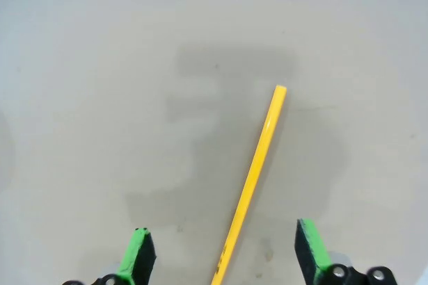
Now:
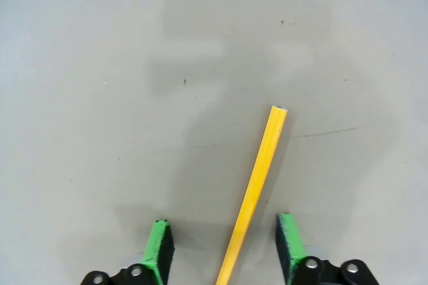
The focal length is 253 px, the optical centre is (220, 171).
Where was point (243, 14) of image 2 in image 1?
[258, 25]
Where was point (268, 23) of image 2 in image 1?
[274, 32]
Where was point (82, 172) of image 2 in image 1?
[124, 131]
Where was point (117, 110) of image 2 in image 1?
[165, 82]
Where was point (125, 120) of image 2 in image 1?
[169, 90]
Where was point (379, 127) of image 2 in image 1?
[352, 107]
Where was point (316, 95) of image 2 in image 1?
[306, 81]
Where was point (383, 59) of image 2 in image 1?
[352, 59]
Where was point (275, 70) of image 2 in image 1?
[278, 63]
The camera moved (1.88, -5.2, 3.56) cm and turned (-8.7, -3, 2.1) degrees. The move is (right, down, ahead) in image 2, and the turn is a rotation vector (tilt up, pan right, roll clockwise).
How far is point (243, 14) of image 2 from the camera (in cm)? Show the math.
Match in image 1: (258, 25)
Lens distortion: too large to triangulate
Depth by eye ≈ 9.4 cm
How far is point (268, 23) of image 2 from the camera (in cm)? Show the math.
Match in image 1: (274, 32)
Lens distortion: too large to triangulate
Depth by eye ≈ 9.6 cm
